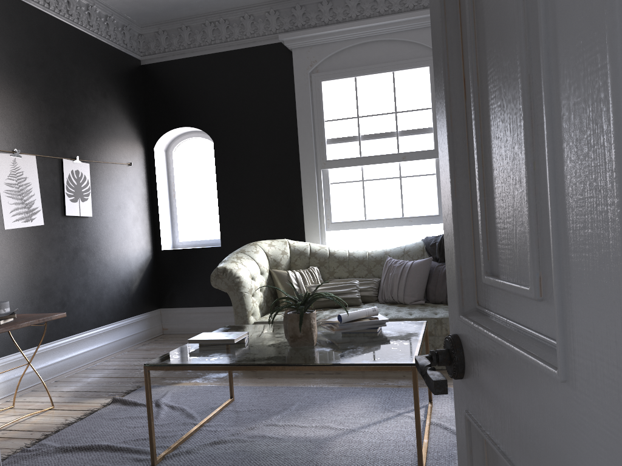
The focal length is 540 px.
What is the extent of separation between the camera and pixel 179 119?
6.78 meters

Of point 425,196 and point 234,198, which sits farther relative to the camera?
point 234,198

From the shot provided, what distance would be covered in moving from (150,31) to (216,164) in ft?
6.14

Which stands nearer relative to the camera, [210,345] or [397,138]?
[210,345]

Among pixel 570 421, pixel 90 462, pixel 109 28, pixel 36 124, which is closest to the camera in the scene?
pixel 570 421

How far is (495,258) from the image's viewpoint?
79cm

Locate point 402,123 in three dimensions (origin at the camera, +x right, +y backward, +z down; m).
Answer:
(1.02, -6.00, -1.34)

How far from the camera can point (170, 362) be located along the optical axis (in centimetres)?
289

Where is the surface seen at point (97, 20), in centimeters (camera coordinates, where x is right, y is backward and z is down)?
(-237, -599, -249)

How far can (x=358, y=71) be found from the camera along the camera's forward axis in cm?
607

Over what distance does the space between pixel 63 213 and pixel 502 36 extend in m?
5.38

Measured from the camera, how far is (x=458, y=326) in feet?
3.07

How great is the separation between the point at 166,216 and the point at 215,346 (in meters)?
4.21

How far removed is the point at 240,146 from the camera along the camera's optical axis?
6588 millimetres

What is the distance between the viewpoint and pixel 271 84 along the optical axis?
6.45 meters

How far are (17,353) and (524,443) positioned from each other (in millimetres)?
4964

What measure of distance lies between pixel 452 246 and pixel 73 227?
5268mm

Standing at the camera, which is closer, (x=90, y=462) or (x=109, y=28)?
(x=90, y=462)

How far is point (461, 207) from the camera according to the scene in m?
0.90

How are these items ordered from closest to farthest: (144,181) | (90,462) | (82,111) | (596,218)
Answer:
(596,218), (90,462), (82,111), (144,181)

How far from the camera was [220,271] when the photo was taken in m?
4.92

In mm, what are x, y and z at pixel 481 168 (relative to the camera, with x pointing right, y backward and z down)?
(255, -805, -113)

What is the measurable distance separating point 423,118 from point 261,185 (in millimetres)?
2047
